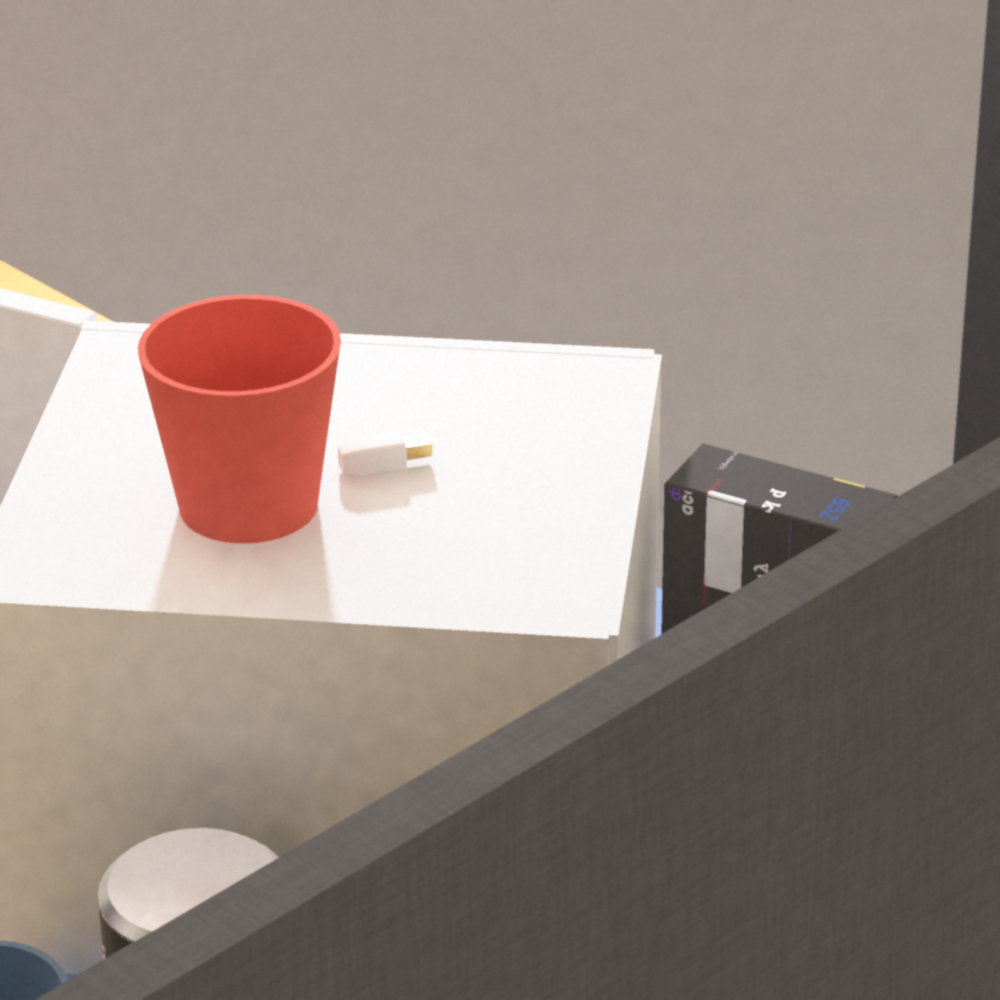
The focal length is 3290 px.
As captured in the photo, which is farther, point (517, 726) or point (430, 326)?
point (430, 326)

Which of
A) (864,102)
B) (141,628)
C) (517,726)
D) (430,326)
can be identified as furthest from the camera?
(864,102)

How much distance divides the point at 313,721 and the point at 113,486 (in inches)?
5.55

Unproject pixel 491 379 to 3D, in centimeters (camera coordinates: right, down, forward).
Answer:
(-0.4, -5.3, 143.6)

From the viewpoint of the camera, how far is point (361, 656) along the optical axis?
1.283m

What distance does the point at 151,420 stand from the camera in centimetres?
140.9

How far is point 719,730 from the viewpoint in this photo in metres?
1.022

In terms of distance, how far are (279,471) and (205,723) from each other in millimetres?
105

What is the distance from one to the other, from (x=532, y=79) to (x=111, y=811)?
2976mm

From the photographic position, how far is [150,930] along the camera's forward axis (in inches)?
48.87

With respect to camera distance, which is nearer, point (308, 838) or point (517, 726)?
point (517, 726)

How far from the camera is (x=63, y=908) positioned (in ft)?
4.495

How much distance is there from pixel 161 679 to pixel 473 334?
93.68 inches

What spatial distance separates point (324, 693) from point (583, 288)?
8.149 ft

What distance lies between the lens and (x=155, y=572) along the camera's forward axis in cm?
130.8

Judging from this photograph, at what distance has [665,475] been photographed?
3.407 metres

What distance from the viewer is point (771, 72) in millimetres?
4244

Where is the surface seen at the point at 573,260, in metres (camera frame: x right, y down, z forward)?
(0.085, -0.278, 3.811)

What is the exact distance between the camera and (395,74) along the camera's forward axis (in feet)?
13.939

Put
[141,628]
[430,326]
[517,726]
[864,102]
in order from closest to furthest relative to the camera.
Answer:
[517,726] → [141,628] → [430,326] → [864,102]

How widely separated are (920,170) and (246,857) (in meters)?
2.842

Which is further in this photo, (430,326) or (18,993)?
(430,326)

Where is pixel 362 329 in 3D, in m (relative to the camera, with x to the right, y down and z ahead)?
(-0.154, -0.191, 3.676)
